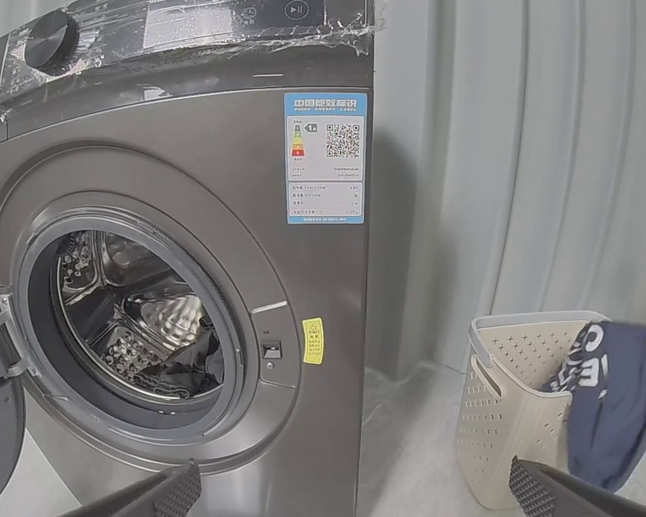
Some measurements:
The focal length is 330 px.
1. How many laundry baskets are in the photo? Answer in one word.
One
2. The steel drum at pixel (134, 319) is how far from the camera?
68.7 centimetres.
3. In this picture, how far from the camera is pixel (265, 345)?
Somewhere near 34.1 centimetres.
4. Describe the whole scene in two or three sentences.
A dark grey front-loading washing machine stands with its round door open and some dark fabric inside its metal drum. To its right, a cream perforated basket sits on the floor with dark blue fabric hanging over its edge, in front of a pale, curtain-like backdrop. Two dark gripper fingers show at the bottom of the view.
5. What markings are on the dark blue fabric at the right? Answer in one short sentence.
It has white lettering printed on it.
